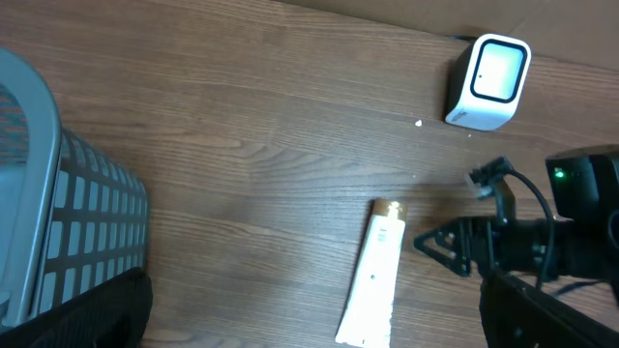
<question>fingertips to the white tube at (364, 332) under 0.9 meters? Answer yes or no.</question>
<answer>Yes</answer>
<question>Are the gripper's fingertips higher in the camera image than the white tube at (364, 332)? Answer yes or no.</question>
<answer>Yes</answer>
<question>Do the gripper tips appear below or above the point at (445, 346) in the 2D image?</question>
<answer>Above</answer>
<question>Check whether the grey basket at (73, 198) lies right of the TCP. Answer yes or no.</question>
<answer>No</answer>
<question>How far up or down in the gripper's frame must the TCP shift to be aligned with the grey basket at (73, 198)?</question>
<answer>Down 0.050 meters</answer>
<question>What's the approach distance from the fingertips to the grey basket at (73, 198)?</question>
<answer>Approximately 0.137 meters</answer>
